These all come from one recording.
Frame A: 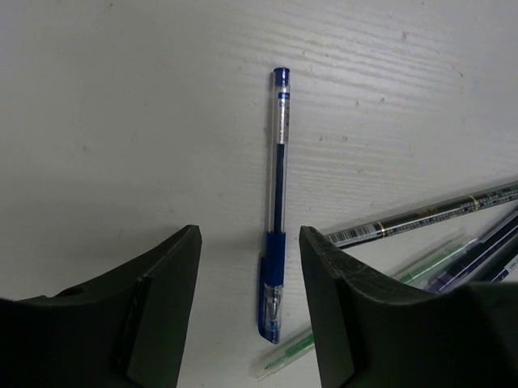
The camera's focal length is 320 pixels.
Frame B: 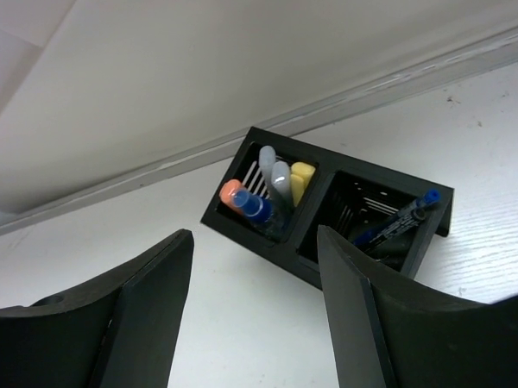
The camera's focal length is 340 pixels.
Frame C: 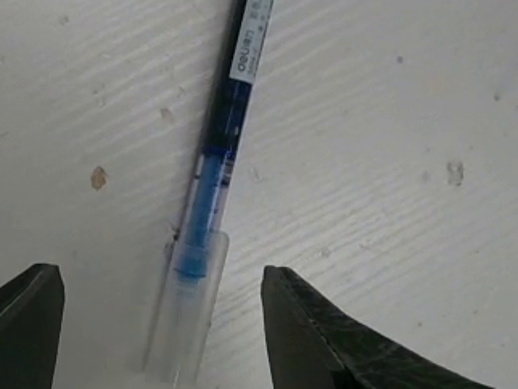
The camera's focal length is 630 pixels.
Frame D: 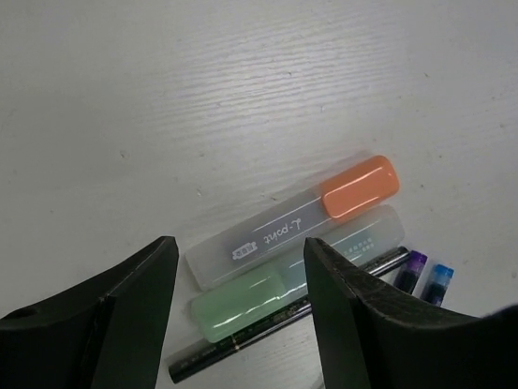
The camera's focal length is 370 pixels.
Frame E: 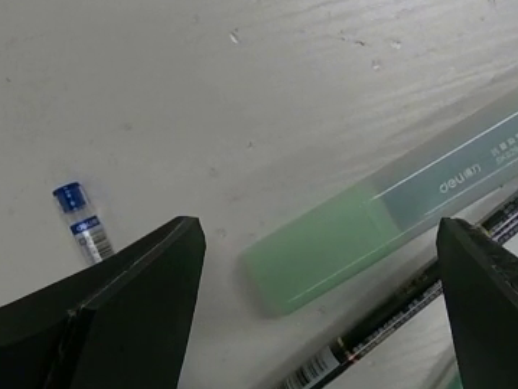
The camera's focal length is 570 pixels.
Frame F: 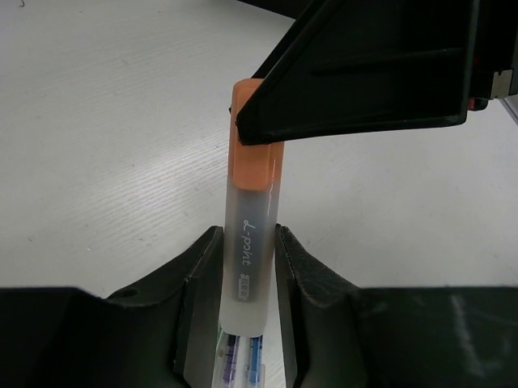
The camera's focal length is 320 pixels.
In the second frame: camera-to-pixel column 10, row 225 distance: 0.706 metres.
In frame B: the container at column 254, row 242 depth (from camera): 0.288 metres.
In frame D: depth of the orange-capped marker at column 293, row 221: 0.189 metres.
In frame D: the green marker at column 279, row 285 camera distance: 0.182 metres.
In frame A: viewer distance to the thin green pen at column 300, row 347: 0.187 metres.
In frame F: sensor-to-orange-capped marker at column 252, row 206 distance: 0.140 metres.
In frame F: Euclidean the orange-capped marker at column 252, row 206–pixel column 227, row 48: 0.279 metres.
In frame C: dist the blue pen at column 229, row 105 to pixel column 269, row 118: 0.017 metres.
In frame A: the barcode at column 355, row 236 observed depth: 0.174 metres.
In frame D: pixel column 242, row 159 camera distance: 0.192 metres.
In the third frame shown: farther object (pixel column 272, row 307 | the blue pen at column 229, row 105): The blue pen at column 229, row 105.
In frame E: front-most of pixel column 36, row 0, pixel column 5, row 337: Pixel column 5, row 337.
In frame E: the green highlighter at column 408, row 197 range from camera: 0.164 metres.
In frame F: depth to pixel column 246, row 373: 0.259 metres.
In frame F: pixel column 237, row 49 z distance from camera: 0.360 metres.
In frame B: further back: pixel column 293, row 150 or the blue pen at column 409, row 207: Pixel column 293, row 150.
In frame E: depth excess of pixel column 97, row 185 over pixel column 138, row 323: 0.078 metres.
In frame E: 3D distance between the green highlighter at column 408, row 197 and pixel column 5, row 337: 0.116 metres.
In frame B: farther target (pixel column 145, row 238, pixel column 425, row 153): Pixel column 145, row 238.
